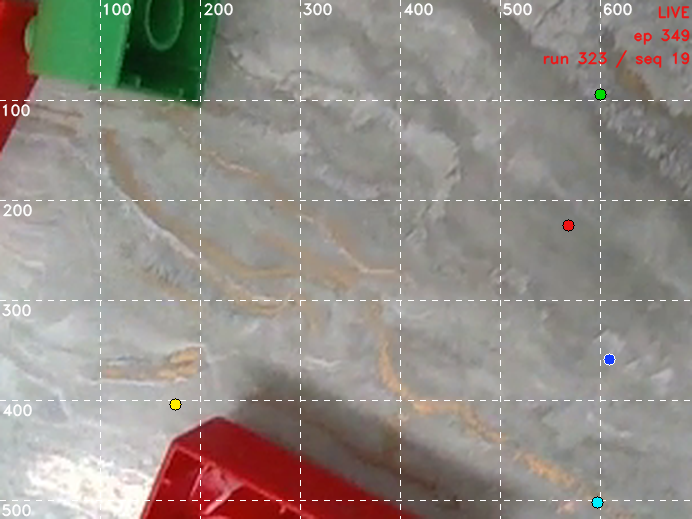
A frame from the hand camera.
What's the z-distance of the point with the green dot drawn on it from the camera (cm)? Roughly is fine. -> 16cm
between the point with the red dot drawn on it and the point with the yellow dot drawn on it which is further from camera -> the point with the yellow dot drawn on it
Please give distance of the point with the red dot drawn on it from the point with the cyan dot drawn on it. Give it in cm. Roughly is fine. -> 5cm
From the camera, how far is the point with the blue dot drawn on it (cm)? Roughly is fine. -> 16cm
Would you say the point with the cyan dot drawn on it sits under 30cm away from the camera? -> yes
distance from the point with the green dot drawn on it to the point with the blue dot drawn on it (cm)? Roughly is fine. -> 5cm
